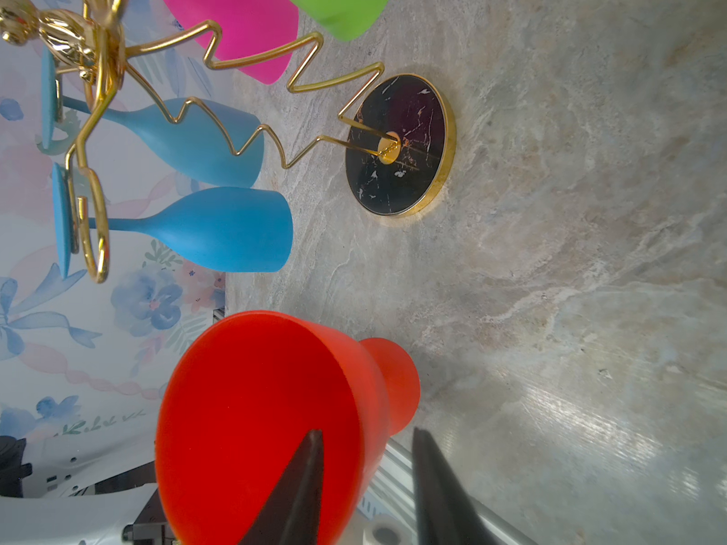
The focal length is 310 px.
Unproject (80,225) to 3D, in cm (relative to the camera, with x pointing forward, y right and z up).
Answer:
(16.5, -15.2, 2.4)

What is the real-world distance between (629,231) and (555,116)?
0.11 metres

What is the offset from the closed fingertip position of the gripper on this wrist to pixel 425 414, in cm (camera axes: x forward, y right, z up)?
(29.0, 7.8, -11.8)

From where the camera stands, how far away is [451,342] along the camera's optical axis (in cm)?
35.5

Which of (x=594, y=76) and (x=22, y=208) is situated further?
(x=22, y=208)

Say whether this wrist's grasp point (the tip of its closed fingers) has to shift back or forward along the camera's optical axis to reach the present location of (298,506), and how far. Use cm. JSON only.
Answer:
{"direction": "back", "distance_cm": 2.9}

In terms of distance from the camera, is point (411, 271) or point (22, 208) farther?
point (22, 208)

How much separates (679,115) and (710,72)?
0.03 metres

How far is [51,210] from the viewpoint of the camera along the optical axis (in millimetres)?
541

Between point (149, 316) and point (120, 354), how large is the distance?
92 millimetres

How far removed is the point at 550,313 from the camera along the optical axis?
0.934 feet

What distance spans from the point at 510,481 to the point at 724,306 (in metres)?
0.23

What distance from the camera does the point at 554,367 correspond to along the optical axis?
0.28m

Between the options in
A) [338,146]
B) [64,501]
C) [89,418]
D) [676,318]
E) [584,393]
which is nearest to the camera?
[676,318]

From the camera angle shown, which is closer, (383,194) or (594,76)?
(594,76)

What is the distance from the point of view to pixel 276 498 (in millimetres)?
67

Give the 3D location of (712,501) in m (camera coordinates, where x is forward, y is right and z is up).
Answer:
(0.222, 0.256, -0.157)

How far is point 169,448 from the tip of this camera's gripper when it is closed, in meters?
0.09

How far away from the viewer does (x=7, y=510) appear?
0.28 metres

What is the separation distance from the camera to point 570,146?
0.875 feet

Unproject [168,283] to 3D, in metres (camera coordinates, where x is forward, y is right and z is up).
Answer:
(0.710, -0.449, -0.023)

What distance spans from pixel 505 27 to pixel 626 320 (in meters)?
0.28

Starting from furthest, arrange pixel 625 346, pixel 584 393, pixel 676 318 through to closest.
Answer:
pixel 584 393 > pixel 625 346 > pixel 676 318

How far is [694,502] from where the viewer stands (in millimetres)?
228

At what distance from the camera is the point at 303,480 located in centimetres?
7.2

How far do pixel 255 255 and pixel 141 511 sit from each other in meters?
0.25

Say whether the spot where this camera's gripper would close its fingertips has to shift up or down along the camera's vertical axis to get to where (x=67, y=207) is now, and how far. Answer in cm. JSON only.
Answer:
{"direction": "up", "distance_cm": 9.0}
